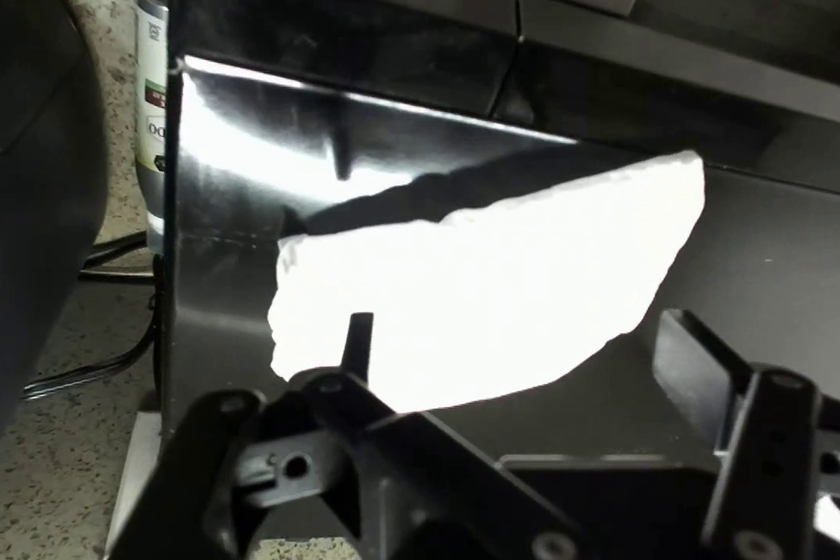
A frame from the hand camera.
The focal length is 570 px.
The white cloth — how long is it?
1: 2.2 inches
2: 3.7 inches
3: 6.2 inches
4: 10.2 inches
3
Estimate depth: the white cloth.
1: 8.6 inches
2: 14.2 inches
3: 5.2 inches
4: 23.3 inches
1
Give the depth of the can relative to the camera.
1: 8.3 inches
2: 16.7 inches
2
